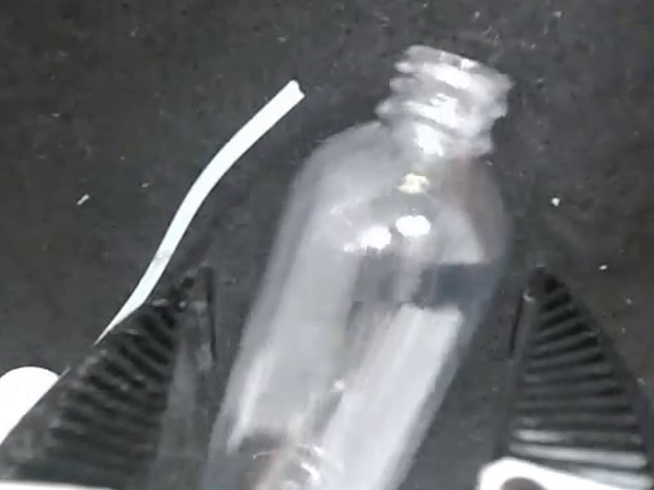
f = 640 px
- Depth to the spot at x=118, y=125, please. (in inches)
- 5.3in
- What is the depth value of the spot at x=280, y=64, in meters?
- 0.129m
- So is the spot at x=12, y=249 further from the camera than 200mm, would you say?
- no
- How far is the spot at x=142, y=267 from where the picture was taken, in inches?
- 5.9in
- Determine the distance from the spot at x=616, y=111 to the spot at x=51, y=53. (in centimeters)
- 11.7cm
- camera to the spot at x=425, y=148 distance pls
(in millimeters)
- 130mm
